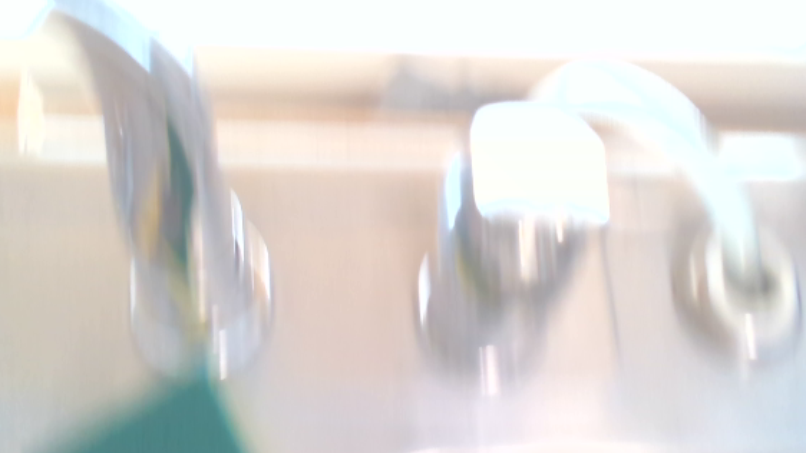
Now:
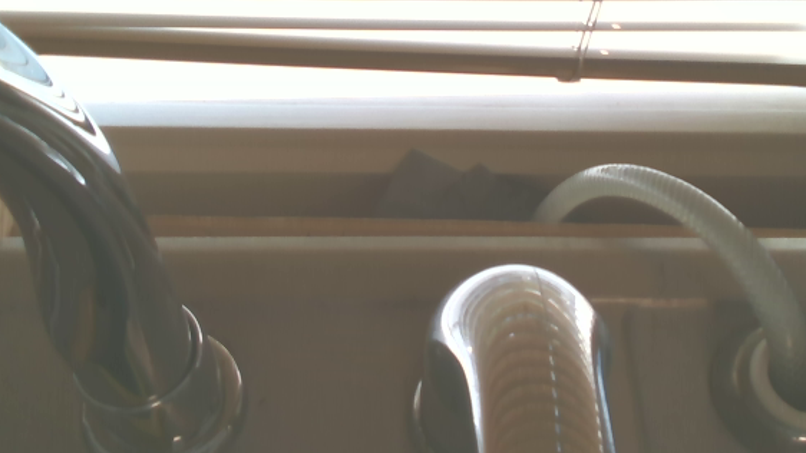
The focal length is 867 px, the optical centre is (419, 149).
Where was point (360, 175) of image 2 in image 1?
[346, 88]
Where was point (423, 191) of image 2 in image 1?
[404, 103]
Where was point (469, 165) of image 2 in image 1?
[447, 80]
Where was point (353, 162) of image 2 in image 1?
[339, 76]
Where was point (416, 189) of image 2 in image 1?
[398, 102]
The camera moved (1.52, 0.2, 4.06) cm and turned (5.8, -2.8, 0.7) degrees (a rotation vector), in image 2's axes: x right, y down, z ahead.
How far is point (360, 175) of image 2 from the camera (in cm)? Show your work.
Match in image 1: (346, 88)
Lens distortion: small
With the camera's turn undone = (346, 88) rotated by (-5.8, 2.8, -0.7) degrees = (388, 177)
Parallax in x = 388 − 360 = 28 px
Pixels from centre = 388 − 419 = -31 px
Depth = (focal length × move right − pixels from centre × move ahead) ÷ parallax = (867 × 1.52 − (-31) × 4.06) ÷ 28 = (1317.84 − (-125.86)) ÷ 28 = 1443.7 ÷ 28 = 51.6 cm
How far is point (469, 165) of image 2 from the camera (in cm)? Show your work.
Match in image 1: (447, 80)
Lens distortion: small
With the camera's turn undone = (447, 80) rotated by (-5.8, 2.8, -0.7) degrees = (489, 167)
Parallax in x = 489 − 469 = 20 px
Pixels from centre = 489 − 419 = 70 px
Depth = (focal length × move right − pixels from centre × move ahead) ÷ parallax = (867 × 1.52 − 70 × 4.06) ÷ 20 = (1317.84 − 284.2) ÷ 20 = 1033.64 ÷ 20 = 51.7 cm
